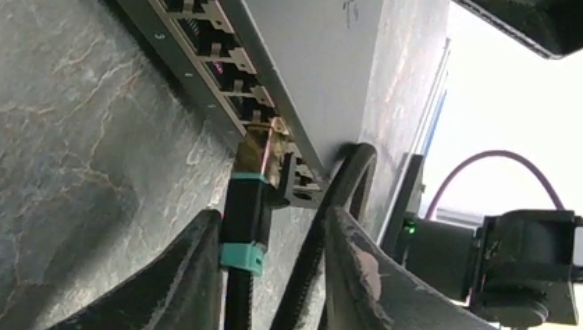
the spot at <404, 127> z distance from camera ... 19.8 in.
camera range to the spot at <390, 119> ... 17.3 in.
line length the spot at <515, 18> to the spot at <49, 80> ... 5.4 in.
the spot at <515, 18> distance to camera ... 7.1 in.
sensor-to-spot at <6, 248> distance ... 4.1 in.
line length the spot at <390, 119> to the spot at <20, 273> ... 14.0 in.
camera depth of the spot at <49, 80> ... 4.2 in.
